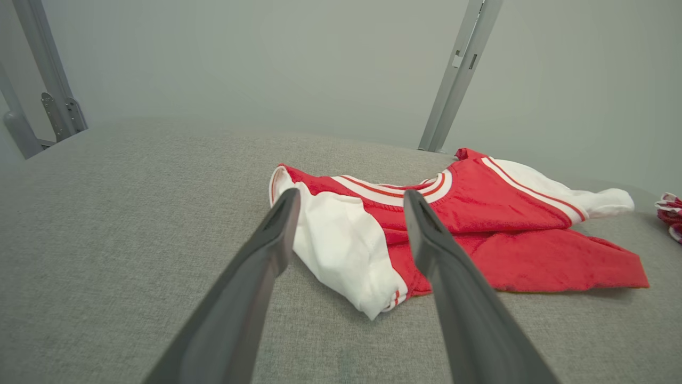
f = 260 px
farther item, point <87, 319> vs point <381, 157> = point <381, 157>
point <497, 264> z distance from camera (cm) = 21.9
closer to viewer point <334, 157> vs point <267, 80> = point <334, 157>
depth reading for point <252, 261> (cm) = 7.2
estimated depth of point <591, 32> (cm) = 58.4
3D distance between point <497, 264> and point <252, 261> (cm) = 22.1
